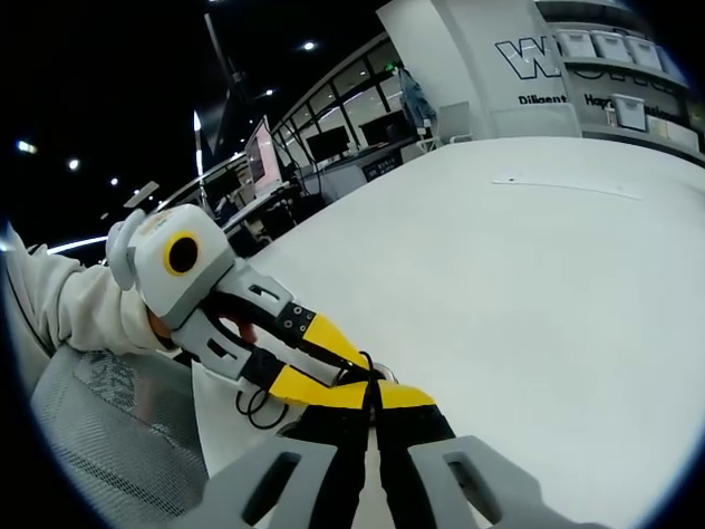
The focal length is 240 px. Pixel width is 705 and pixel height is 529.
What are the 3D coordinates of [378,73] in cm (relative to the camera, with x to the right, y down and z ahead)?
(35.9, -301.9, 280.7)

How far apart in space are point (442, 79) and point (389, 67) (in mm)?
1595

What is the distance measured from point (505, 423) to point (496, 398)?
1.8 cm

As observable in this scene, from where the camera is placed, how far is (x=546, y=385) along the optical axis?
0.089 m

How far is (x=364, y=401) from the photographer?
82 millimetres

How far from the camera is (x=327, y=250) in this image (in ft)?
1.297

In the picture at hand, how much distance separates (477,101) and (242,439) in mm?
2480

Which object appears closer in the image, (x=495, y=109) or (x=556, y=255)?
(x=556, y=255)

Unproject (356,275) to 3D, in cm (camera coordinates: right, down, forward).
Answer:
(0.5, 1.3, 28.8)

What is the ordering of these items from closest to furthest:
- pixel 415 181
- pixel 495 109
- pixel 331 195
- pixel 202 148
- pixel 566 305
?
pixel 566 305 → pixel 415 181 → pixel 495 109 → pixel 331 195 → pixel 202 148

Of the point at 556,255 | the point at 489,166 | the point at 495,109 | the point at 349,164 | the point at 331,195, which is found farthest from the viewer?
the point at 331,195

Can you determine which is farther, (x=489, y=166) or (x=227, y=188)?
(x=227, y=188)

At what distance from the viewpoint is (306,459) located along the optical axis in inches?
1.76

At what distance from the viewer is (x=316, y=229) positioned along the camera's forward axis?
53.5 centimetres

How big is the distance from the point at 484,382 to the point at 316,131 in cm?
530.5

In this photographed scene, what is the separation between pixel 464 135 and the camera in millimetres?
1705

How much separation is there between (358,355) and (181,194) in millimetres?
5813

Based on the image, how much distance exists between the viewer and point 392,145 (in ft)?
6.933

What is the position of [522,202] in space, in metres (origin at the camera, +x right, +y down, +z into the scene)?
(0.240, -0.091, 0.265)

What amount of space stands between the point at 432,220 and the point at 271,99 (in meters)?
4.808

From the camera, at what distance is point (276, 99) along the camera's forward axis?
3.635m

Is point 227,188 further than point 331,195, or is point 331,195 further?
point 227,188

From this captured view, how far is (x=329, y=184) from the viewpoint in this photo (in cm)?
248.7
